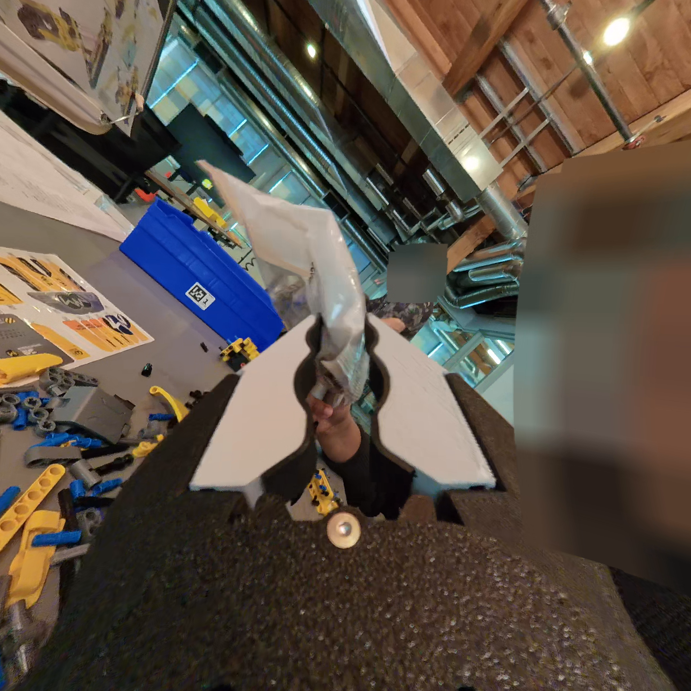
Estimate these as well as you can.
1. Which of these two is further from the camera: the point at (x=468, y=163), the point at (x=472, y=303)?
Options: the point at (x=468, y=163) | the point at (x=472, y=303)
the point at (x=472, y=303)
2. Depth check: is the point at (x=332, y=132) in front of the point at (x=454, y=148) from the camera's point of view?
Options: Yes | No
No
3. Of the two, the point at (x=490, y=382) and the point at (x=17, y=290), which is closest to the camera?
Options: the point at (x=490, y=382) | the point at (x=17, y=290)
the point at (x=17, y=290)
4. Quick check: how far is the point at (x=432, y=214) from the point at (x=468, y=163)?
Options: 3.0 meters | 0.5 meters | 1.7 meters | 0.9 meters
1.7 meters
